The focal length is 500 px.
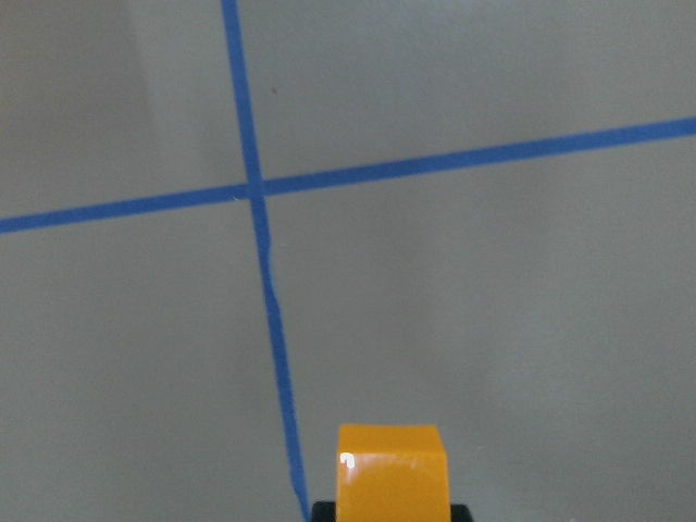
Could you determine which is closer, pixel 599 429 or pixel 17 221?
pixel 599 429

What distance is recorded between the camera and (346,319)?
31.7 centimetres

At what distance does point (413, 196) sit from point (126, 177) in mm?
186

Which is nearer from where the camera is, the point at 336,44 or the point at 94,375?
the point at 336,44

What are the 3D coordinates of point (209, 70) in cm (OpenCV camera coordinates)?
(-8.7, -11.8, 31.3)

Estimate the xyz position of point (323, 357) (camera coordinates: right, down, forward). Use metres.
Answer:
(-0.017, 0.063, 0.322)

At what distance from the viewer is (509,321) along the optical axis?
304mm

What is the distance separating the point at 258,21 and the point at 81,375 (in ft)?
0.86

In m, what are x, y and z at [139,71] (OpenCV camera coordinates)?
(-0.133, -0.120, 0.319)

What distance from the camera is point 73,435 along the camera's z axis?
35.1cm

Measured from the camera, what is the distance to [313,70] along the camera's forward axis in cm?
30.5

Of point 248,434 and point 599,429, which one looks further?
point 248,434

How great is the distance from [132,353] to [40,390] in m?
0.08

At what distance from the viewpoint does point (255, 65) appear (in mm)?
309

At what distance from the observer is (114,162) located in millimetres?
327

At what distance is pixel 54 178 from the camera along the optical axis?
1.096 feet

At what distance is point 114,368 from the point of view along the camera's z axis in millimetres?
342

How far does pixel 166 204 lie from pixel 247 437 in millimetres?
162

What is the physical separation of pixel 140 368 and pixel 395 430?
0.806 feet

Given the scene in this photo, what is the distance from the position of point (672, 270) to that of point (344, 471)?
9.78 inches

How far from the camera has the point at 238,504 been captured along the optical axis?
1.113 feet
